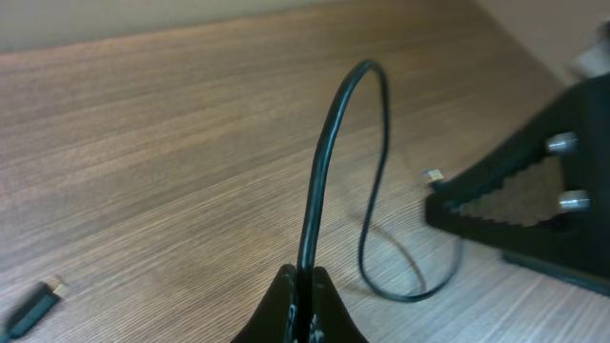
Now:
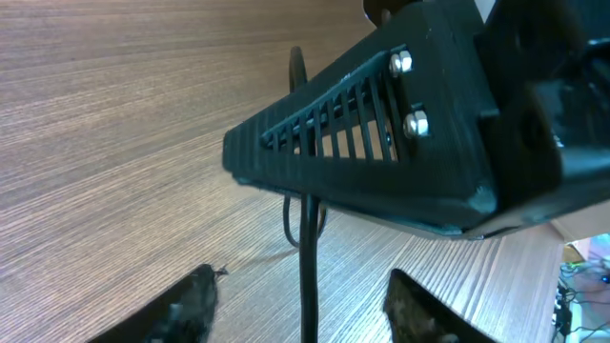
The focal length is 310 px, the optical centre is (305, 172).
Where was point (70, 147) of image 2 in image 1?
[199, 157]
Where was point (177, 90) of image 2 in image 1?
[288, 105]
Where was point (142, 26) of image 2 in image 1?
[259, 47]
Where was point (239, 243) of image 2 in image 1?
[344, 259]
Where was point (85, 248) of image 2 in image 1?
[208, 250]
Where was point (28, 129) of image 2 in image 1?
[169, 141]
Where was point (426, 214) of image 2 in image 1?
on the gripper
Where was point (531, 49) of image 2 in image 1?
moved
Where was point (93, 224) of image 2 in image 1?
[215, 229]
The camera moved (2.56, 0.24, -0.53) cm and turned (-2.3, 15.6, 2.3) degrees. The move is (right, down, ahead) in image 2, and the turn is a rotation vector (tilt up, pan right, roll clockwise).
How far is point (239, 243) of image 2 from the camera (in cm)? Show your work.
In image 1: (344, 259)
Lens distortion: small
Without the rotation = (344, 259) rotated by (2.3, -15.6, -2.3) degrees = (262, 246)
Disparity in x = 262 - 239 = 23 px
Pixels from centre = 262 - 305 = -43 px
Depth = (focal length * move right - pixels from centre * move ahead) / disparity = (310 * 2.56 - (-43) * (-0.53)) / 23 = (793.6 - 22.79) / 23 = 770.81 / 23 = 33.5 cm
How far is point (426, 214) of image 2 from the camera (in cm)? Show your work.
In image 1: it moves with the camera, so can't triangulate
Depth: about 8.0 cm
